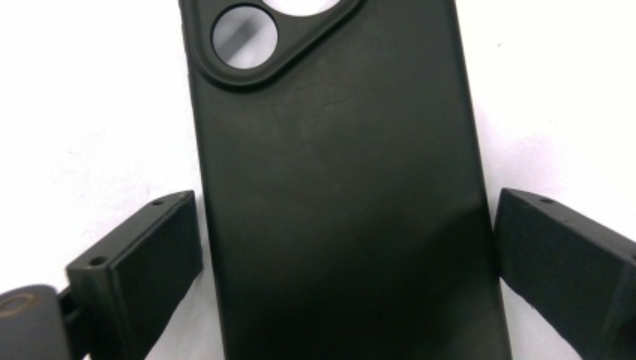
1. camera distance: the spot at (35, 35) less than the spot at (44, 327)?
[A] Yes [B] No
[B] No
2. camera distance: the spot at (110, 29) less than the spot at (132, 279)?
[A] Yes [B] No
[B] No
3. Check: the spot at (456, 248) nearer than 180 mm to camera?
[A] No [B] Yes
[B] Yes
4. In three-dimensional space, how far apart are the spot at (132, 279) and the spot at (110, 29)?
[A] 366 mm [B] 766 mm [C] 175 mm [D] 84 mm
[D] 84 mm
